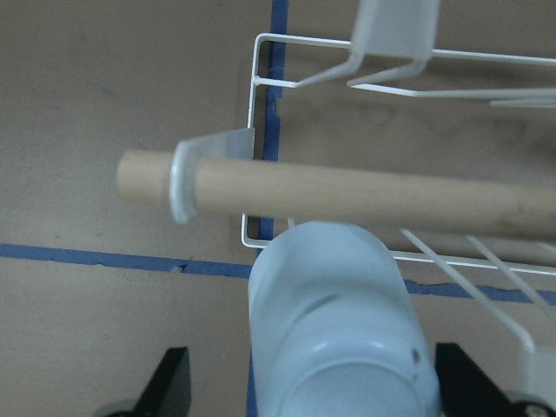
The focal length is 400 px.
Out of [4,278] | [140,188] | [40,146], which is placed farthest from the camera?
[4,278]

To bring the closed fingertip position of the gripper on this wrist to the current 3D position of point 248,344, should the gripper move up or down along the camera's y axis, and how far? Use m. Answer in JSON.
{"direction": "down", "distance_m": 0.041}

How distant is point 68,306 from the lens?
11.62 inches

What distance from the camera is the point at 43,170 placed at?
0.276m

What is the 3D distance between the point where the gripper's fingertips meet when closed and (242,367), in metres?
0.156

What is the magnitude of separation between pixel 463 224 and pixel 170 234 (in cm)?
22.3

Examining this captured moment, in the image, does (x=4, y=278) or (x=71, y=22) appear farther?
(x=4, y=278)

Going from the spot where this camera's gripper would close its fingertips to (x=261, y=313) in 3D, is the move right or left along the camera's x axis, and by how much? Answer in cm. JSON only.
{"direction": "left", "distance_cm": 1.9}

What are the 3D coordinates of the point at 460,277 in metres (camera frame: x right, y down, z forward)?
(0.123, 0.047, 0.275)

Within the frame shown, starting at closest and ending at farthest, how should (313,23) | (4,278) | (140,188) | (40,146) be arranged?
1. (140,188)
2. (313,23)
3. (40,146)
4. (4,278)

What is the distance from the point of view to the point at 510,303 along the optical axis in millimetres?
278

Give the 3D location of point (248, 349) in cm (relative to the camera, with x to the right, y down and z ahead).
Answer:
(-2.3, 10.3, 29.5)

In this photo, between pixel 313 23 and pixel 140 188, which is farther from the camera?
pixel 313 23

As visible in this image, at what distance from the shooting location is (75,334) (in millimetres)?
299

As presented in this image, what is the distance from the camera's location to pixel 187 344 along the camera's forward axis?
0.973 feet

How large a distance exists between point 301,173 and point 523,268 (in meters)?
0.243

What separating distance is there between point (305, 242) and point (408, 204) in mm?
83

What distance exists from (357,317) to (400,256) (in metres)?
0.158

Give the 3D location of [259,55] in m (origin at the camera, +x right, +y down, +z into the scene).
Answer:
(-0.013, -0.096, 0.253)

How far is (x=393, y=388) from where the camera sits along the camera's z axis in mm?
118

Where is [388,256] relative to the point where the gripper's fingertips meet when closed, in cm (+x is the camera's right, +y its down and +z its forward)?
(3.7, -3.6, 2.0)

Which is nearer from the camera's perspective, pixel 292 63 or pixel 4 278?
pixel 292 63

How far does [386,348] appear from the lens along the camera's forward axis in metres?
0.119

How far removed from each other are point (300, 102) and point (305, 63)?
24mm

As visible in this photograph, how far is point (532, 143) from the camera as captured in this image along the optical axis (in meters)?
0.256

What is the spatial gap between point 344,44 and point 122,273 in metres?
0.215

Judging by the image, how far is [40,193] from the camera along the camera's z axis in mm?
279
